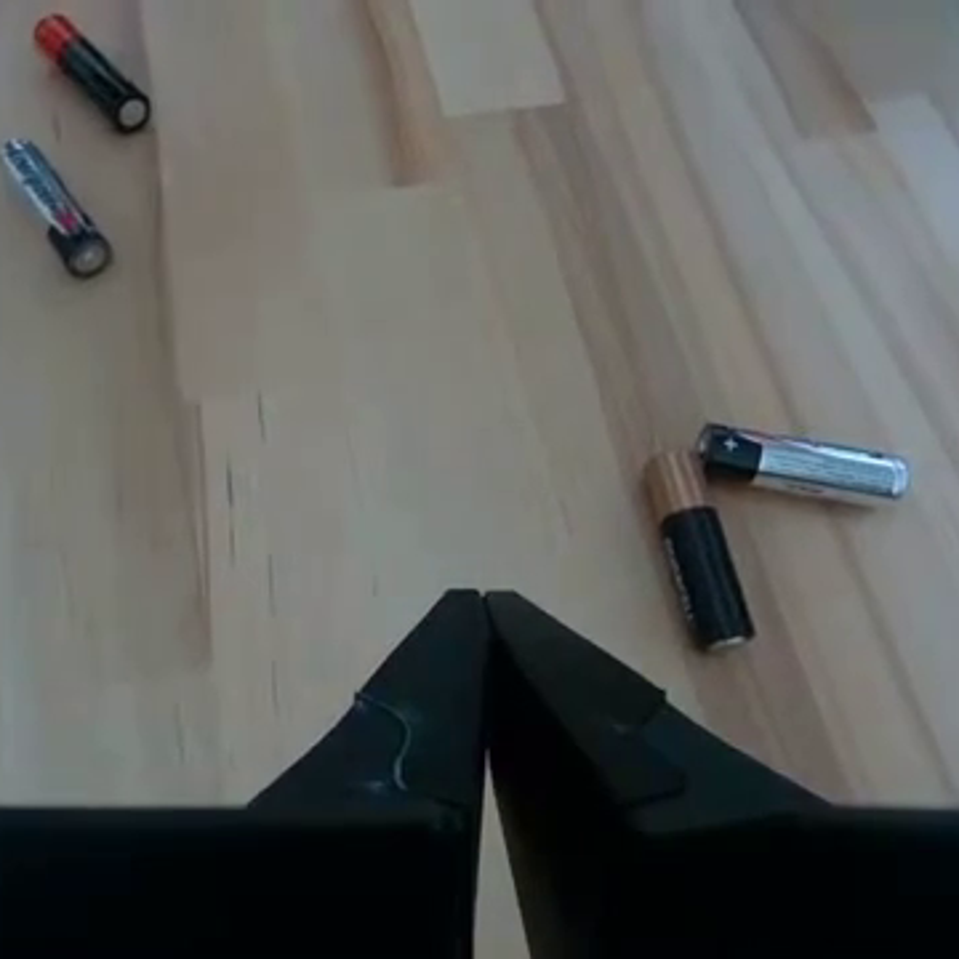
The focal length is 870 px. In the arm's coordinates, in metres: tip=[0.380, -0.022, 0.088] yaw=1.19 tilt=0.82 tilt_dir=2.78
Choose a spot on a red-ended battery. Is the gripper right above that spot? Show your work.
Red-ended battery: pixel (62, 43)
Spot straight below the gripper: (450, 753)
Offset right in the picture ≈ -0.121 m
Offset up in the picture ≈ 0.218 m
Picture right, in the arm's axes = (cos(yaw), sin(yaw)) = (cos(1.19), sin(1.19)) = (0.372, 0.928)
Picture up, in the arm's axes = (-sin(yaw), cos(yaw)) = (-0.928, 0.372)
Move = offset right × picture right + offset up × picture up = -0.121 × (0.372, 0.928) + 0.218 × (-0.928, 0.372) = (-0.247, -0.031) m
New position = tip + move = (0.380, -0.022) + (-0.247, -0.031) = (0.133, -0.053) m
Distance to move = √((-0.247)² + (-0.031)²) = 0.249 m
Lined up (within 0.02 m)? 0.249 ≥ 0.02, so no
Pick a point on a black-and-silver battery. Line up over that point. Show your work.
Black-and-silver battery: pixel (792, 464)
Spot straight below the gripper: (450, 753)
Offset right in the picture ≈ 0.085 m
Offset up in the picture ≈ 0.067 m
Picture right, in the arm's axes = (cos(yaw), sin(yaw)) = (cos(1.19), sin(1.19)) = (0.372, 0.928)
Picture up, in the arm's axes = (-sin(yaw), cos(yaw)) = (-0.928, 0.372)
Move = offset right × picture right + offset up × picture up = 0.085 × (0.372, 0.928) + 0.067 × (-0.928, 0.372) = (-0.031, 0.104) m
New position = tip + move = (0.380, -0.022) + (-0.031, 0.104) = (0.349, 0.082) m
Distance to move = √((-0.031)² + 0.104²) = 0.109 m
Lined up already (within 0.02 m)? 0.109 ≥ 0.02, so no
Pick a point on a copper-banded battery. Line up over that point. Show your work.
Copper-banded battery: pixel (691, 531)
Spot straight below the gripper: (450, 753)
Offset right in the picture ≈ 0.058 m
Offset up in the picture ≈ 0.049 m
Picture right, in the arm's axes = (cos(yaw), sin(yaw)) = (cos(1.19), sin(1.19)) = (0.372, 0.928)
Picture up, in the arm's axes = (-sin(yaw), cos(yaw)) = (-0.928, 0.372)
Move = offset right × picture right + offset up × picture up = 0.058 × (0.372, 0.928) + 0.049 × (-0.928, 0.372) = (-0.024, 0.072) m
New position = tip + move = (0.380, -0.022) + (-0.024, 0.072) = (0.356, 0.050) m
Distance to move = √((-0.024)² + 0.072²) = 0.076 m
Lined up already (within 0.02 m)? 0.076 ≥ 0.02, so no
